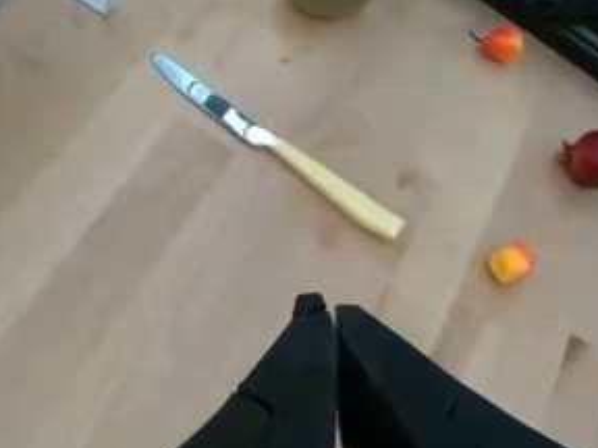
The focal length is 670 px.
<question>what is distance of point 343,245 to the camera
(Unit: centimeters) Roughly is fine. Use a full sentence.</question>
<answer>From where the picture was taken, point 343,245 is about 48 centimetres away.</answer>
<question>I want to know how far point 567,115 is from the camera. (Unit: centimeters) Roughly is fine. Use a full sentence.</question>
<answer>Looking through the camera, point 567,115 is about 61 centimetres away.</answer>
<question>Checking: how far is point 142,438 from point 266,30, in centimeters? Roughly is fine. Use a full sentence.</question>
<answer>The 3D distance between point 142,438 and point 266,30 comes to 32 centimetres.</answer>
<question>what depth is point 142,438 at
(Unit: centimeters) Roughly is fine. Use a full sentence.</question>
<answer>The camera sees point 142,438 at a depth of 38 centimetres.</answer>
<question>How much greater is the camera distance to point 266,30 than to point 13,301, in centimeters? Roughly is fine. Use a full sentence.</question>
<answer>From the viewpoint, point 266,30 is farther than point 13,301 by approximately 14 centimetres.</answer>
<question>Looking at this photo, what's the depth of point 17,258, in centimeters? Roughly is fine. Use a full sentence.</question>
<answer>Point 17,258 appears at a camera distance of 40 centimetres.</answer>
